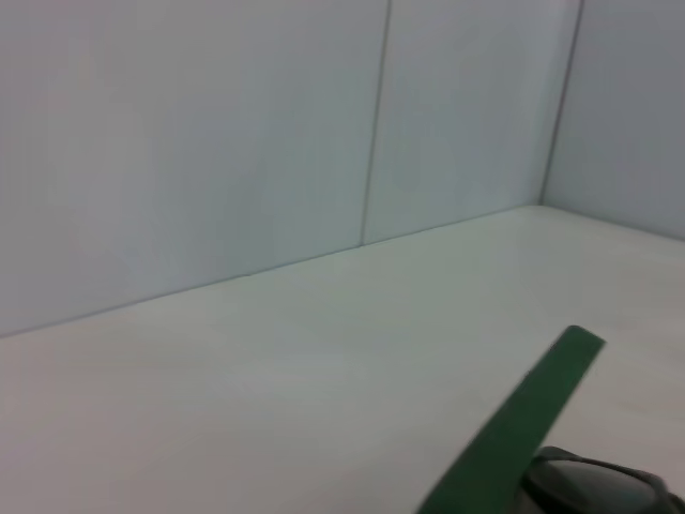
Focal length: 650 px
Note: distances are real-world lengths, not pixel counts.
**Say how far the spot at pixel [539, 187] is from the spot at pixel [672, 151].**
16.0 centimeters

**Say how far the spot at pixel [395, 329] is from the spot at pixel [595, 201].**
49.2 centimeters

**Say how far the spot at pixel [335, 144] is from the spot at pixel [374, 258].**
11.2 centimeters

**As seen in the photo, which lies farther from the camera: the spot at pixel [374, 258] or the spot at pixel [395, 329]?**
the spot at pixel [374, 258]

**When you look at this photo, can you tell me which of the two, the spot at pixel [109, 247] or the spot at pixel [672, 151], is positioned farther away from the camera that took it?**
the spot at pixel [672, 151]

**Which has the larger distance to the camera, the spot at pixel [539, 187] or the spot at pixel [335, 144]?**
the spot at pixel [539, 187]

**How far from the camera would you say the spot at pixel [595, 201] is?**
82.9 centimeters

